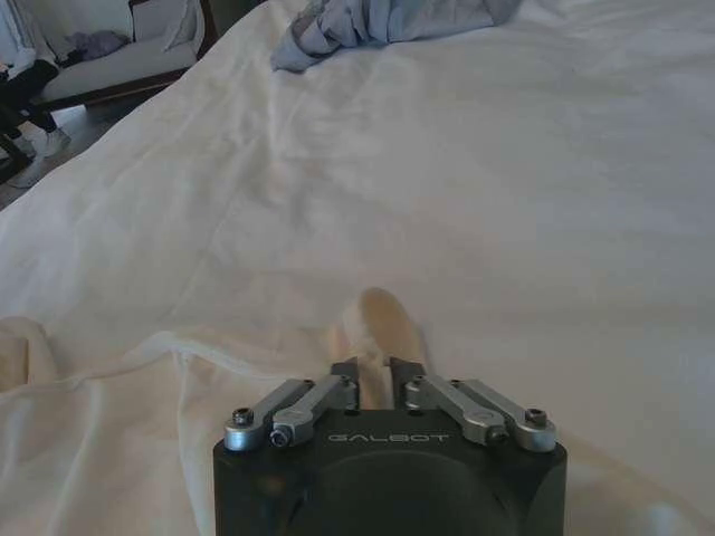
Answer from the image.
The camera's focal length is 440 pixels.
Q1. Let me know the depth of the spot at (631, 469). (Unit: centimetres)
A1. 18.7

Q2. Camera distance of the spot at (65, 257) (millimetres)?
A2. 456

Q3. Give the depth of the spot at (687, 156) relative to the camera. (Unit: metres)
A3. 0.317

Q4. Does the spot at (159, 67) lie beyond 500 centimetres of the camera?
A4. Nope

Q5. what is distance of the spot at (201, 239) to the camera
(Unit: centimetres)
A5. 41.0

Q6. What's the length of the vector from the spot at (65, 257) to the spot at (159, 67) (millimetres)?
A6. 2780

